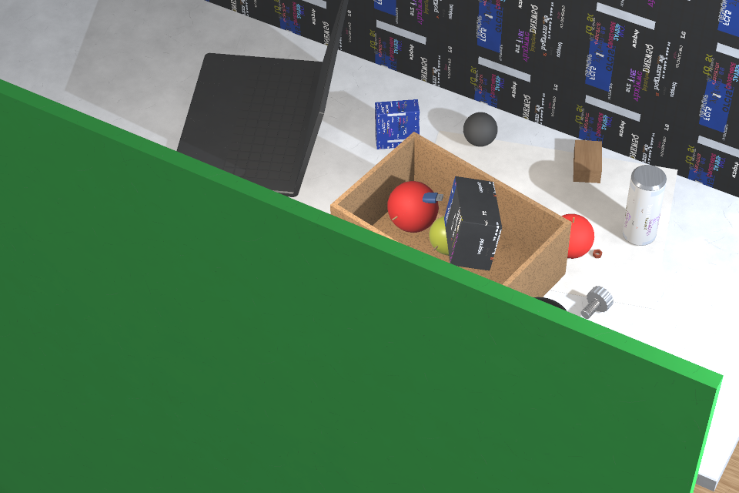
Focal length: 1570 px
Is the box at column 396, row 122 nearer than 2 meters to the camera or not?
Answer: No
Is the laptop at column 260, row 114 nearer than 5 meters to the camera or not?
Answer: Yes
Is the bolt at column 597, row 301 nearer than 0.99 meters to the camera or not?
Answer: No
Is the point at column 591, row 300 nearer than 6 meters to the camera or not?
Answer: Yes
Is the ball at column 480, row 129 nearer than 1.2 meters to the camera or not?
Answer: No
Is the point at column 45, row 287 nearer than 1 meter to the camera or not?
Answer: No
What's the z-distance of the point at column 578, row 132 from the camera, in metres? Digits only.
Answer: 3.0
